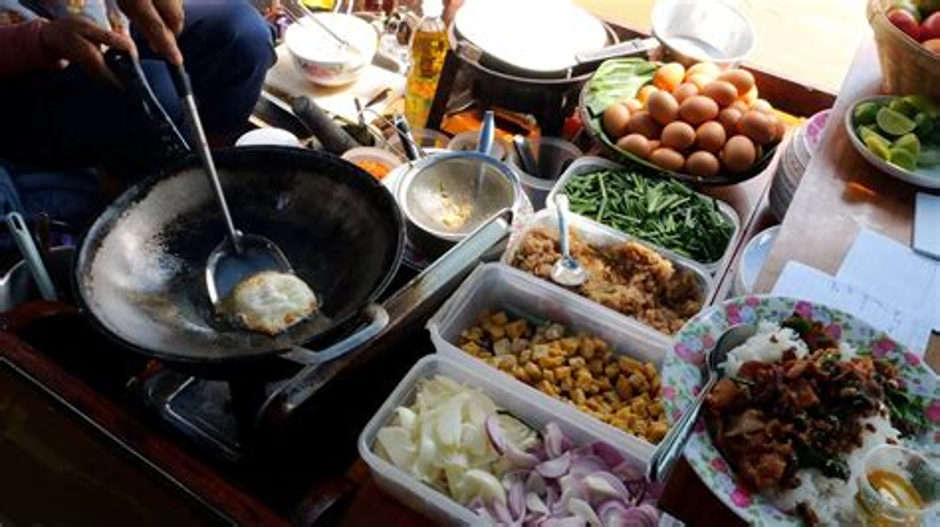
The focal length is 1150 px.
I'm wondering whether the cooked meat with chili at (796, 411) is less wide than 0.2 metres. (yes/no)
=> Yes.
The white plastic container at (544, 310) width, in m? Number only.
=> 0.14
What is the maximum extent of the basket of egg at (681, 119), in m? Number only.
=> 0.28
